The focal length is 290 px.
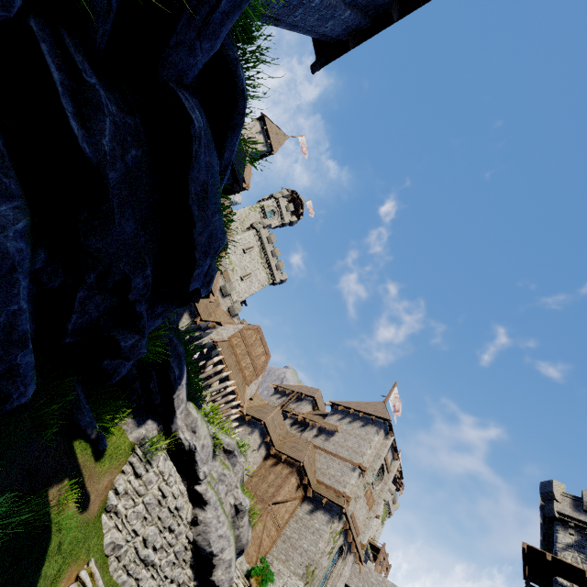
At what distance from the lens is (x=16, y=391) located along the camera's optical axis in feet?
13.1

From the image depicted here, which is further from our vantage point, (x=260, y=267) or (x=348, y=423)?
(x=260, y=267)

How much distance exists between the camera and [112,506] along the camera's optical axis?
8086 millimetres

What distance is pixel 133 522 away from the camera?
8.52m

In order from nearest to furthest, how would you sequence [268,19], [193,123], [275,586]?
[193,123] < [268,19] < [275,586]

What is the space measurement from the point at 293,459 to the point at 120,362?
20.9 metres

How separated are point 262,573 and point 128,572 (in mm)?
13106

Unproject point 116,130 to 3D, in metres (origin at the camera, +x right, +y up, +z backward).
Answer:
(-1.76, 1.62, -2.93)

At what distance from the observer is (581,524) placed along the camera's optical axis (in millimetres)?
23922

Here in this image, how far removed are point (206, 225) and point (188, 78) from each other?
1655 millimetres

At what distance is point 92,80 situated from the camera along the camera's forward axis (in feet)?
8.94

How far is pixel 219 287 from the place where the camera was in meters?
38.1

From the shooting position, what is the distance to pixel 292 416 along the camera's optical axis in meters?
32.3

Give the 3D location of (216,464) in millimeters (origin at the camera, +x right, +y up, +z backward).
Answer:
(-3044, -6798, -11664)

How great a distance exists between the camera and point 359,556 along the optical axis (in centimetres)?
2338

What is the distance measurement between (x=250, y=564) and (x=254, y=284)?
118ft

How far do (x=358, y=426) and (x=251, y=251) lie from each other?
31.5 m

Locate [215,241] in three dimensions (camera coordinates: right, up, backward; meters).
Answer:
(-1.15, 0.76, -4.30)

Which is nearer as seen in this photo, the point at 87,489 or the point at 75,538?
the point at 75,538

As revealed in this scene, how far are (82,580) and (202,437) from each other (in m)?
4.41

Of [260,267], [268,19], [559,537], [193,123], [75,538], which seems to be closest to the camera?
[193,123]

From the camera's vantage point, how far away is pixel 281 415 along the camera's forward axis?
1098 inches

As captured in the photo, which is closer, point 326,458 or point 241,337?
point 241,337
